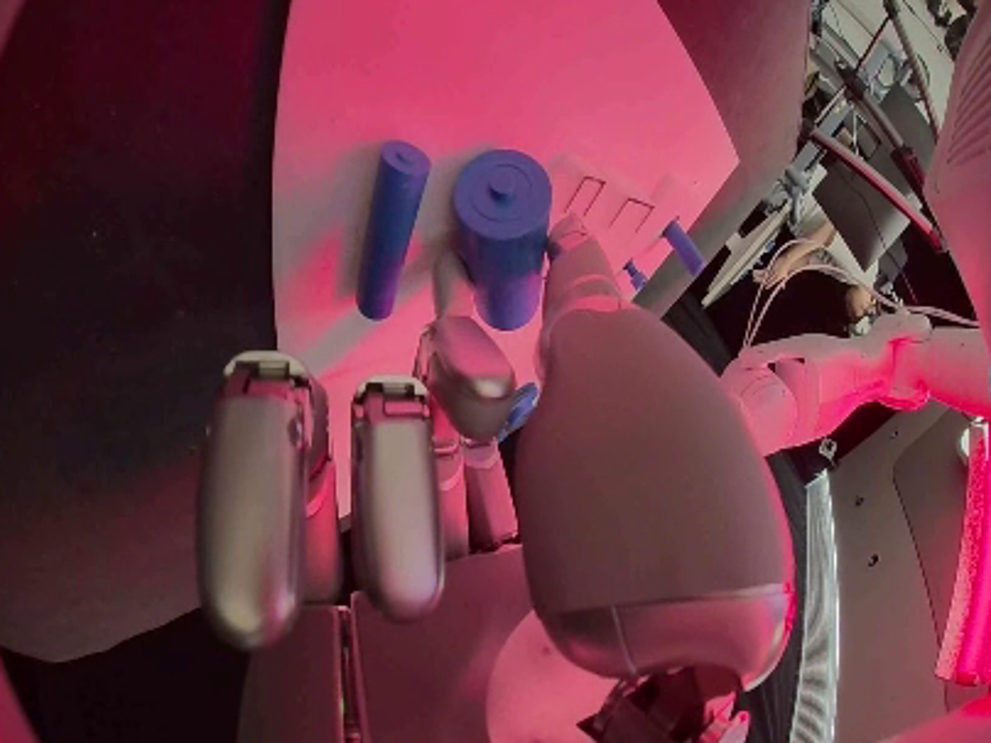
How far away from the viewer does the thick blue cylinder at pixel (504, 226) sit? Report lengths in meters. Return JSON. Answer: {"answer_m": 0.105}
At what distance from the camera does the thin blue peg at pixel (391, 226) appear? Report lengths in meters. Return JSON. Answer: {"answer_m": 0.085}
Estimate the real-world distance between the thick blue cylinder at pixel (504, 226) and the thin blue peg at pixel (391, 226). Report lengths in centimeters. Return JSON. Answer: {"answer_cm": 3.7}
